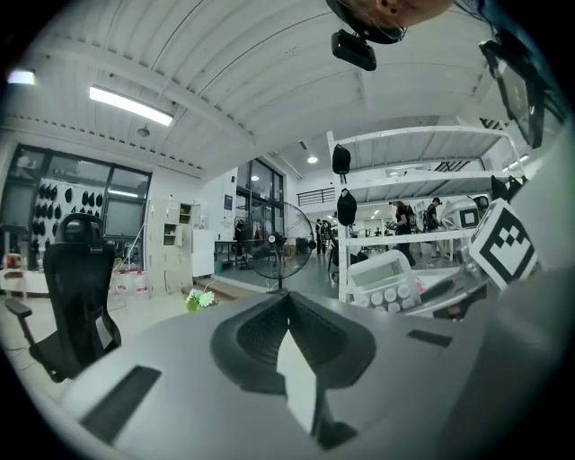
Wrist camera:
What depth would a depth sensor at the camera report for the spot at (322,110)?
A) 0.81 meters
B) 0.21 meters
C) 1.59 meters
D) 0.41 meters
C
Where along the depth axis is the spot at (224,180), counting from the camera?
A) 2.18 meters
B) 3.74 meters
B
What's the 3D distance the spot at (255,150) to the spot at (322,110)?
A) 0.70 meters
B) 0.20 meters
C) 0.37 meters
D) 1.31 meters
D
